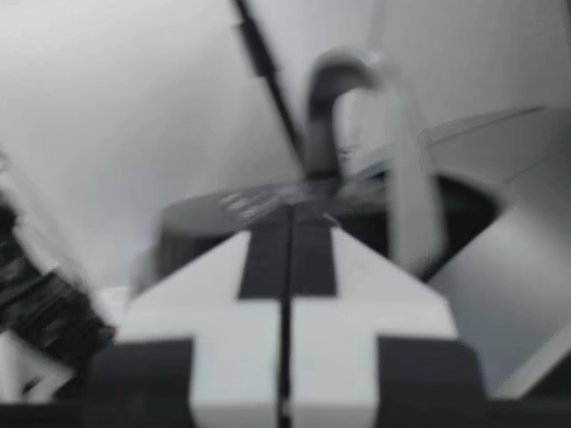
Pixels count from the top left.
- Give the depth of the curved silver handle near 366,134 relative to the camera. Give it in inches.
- I'd estimate 26.7 inches.
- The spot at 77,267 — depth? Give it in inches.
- Around 38.0 inches.
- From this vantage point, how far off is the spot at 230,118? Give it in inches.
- Roughly 33.6 inches from the viewpoint.
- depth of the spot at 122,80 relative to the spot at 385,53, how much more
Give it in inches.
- It's 11.6 inches farther away.
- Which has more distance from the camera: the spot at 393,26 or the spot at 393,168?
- The spot at 393,26 is the more distant one.
